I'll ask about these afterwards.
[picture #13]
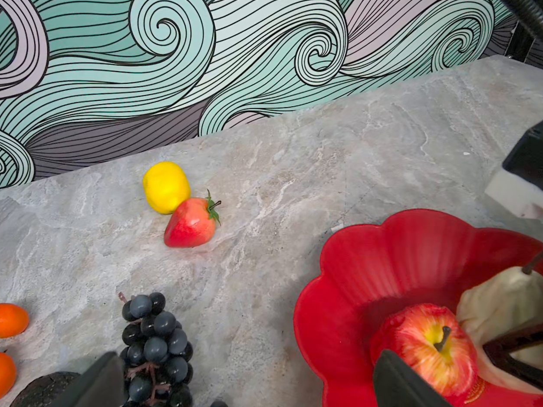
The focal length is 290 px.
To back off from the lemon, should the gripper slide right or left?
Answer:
Right
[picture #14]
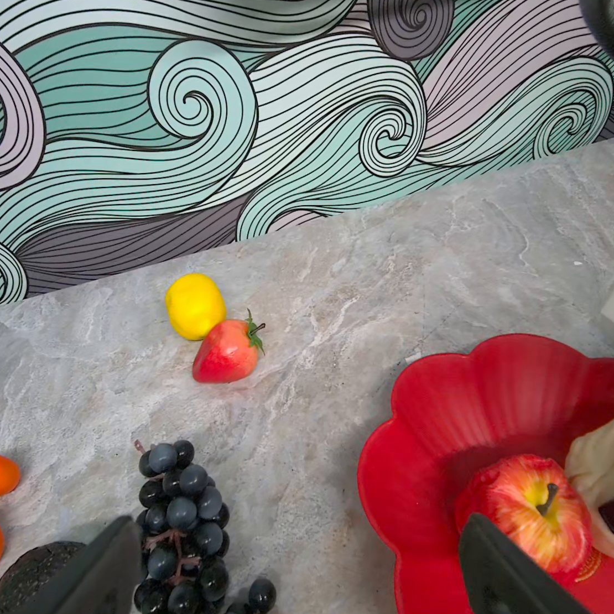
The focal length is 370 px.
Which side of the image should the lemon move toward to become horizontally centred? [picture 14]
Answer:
Right
